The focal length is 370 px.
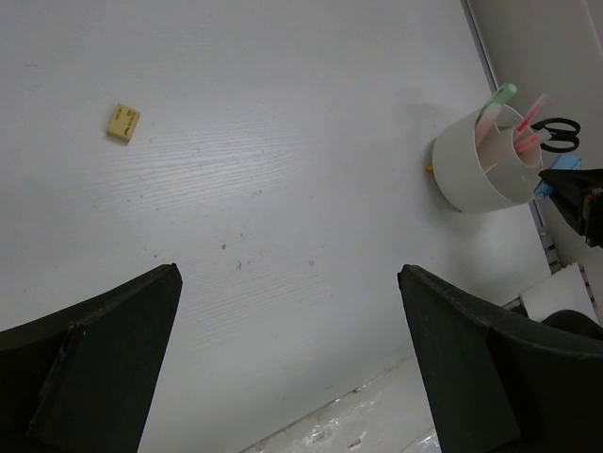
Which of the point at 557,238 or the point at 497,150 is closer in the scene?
the point at 497,150

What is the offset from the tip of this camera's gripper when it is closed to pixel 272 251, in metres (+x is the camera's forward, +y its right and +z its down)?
(0.277, -0.030, 0.006)

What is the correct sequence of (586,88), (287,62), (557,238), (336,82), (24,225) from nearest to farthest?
(24,225)
(287,62)
(336,82)
(586,88)
(557,238)

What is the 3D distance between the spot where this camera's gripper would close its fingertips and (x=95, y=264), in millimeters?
272

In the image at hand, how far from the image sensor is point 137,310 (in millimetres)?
113

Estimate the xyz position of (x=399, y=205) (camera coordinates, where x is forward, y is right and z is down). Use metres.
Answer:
(0.527, 0.135, -0.038)

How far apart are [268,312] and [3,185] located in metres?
0.276

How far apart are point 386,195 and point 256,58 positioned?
0.249 metres

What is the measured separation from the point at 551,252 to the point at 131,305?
0.796 meters

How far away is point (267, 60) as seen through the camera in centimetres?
47.0

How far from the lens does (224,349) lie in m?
0.383

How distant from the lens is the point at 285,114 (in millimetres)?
467

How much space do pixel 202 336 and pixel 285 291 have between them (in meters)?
0.103

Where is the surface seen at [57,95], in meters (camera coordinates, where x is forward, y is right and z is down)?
(0.354, -0.239, -0.132)

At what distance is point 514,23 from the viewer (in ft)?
2.257

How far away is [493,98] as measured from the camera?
47.9cm

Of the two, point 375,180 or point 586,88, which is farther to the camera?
point 586,88

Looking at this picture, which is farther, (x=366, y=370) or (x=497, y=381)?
(x=366, y=370)

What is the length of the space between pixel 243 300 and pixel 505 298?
439 mm

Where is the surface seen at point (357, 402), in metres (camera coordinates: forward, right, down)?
(0.441, 0.064, 0.205)

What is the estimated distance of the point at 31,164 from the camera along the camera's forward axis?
13.15 inches

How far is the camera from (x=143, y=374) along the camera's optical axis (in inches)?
4.61

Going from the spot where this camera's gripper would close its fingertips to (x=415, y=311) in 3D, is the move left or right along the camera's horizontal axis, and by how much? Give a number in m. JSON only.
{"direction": "right", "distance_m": 0.046}

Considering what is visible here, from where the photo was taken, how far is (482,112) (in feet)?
1.582

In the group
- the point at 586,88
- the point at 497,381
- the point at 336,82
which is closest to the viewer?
the point at 497,381

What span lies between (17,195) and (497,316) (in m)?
0.387

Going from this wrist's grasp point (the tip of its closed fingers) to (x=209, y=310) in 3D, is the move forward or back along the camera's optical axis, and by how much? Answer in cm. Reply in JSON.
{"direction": "forward", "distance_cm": 23.3}
